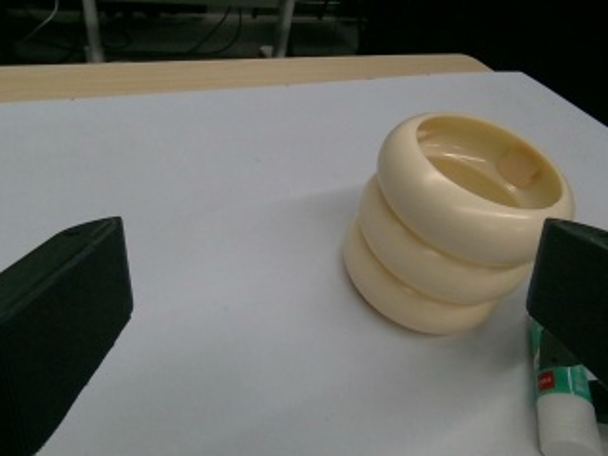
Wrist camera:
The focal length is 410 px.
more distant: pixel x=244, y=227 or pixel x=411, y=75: Pixel x=411, y=75
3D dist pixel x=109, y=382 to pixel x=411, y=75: 20 inches
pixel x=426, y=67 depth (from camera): 23 inches
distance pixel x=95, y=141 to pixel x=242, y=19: 79 inches
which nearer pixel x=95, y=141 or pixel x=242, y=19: Pixel x=95, y=141
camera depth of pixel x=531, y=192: 9 inches
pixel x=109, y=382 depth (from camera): 8 inches
